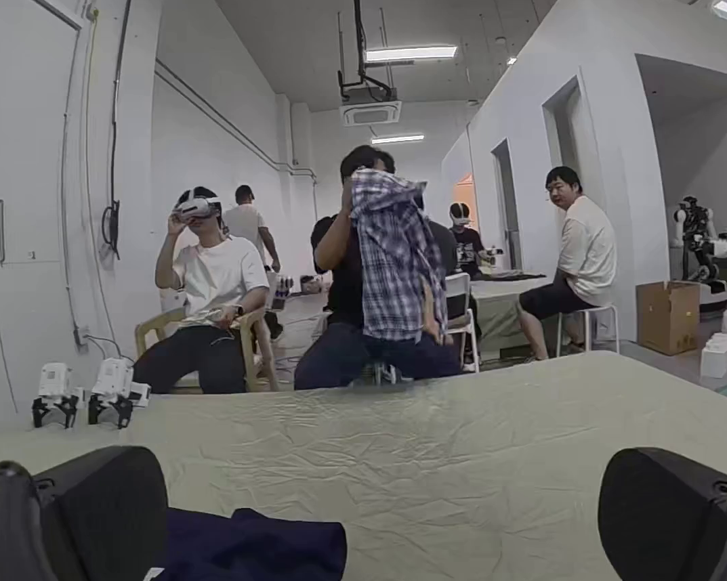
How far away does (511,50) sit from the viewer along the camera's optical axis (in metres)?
7.15

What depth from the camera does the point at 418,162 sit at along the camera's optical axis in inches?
335.80

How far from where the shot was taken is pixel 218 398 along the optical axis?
1.16m

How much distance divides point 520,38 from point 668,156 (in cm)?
453.0

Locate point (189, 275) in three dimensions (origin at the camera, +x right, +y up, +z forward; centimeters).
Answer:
(-83.3, 6.6, 172.8)

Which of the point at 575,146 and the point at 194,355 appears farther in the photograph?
the point at 575,146

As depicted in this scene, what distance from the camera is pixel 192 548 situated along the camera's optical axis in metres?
0.38

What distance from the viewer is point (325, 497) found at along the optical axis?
593mm

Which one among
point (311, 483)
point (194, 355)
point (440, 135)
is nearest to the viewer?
point (311, 483)

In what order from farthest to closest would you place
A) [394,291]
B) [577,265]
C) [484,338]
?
1. [484,338]
2. [577,265]
3. [394,291]

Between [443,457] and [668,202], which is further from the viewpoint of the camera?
[668,202]

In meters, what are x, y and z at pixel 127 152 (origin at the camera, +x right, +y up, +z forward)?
(-1.592, 0.899, 2.172)

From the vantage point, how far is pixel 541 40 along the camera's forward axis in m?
3.14

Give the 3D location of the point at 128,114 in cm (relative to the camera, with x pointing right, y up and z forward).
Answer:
(-162.2, 117.6, 214.0)

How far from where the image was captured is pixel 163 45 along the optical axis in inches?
140.22

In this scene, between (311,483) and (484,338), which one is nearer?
(311,483)

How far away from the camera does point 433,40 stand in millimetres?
6917

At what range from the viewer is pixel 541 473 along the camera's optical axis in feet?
1.83

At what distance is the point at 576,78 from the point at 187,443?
372.5cm

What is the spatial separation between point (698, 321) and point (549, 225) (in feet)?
6.86

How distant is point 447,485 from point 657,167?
3.06 meters

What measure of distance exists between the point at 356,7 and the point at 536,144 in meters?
2.62

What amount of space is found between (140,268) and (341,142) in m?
7.59
